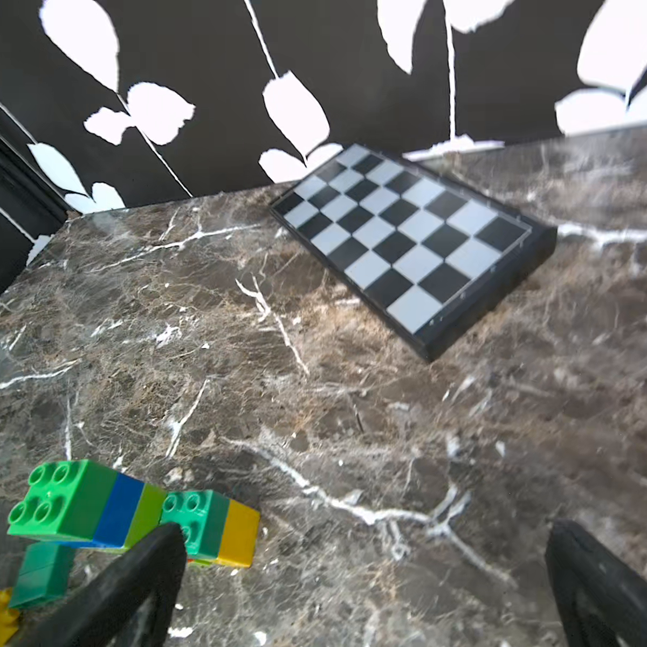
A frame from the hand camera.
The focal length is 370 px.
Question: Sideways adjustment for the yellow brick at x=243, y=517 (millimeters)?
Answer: 78 mm to the left

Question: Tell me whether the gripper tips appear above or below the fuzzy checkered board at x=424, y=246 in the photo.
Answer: below

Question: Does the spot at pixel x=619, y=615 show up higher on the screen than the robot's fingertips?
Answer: no

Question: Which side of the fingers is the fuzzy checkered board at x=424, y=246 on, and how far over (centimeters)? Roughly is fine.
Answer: 5 cm to the right

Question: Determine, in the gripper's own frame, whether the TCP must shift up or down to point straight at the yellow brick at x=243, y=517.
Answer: down

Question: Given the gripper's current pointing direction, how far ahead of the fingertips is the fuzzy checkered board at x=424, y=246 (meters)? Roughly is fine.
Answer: about 0.26 m

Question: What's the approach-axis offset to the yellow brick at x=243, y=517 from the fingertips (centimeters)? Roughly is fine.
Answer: about 10 cm

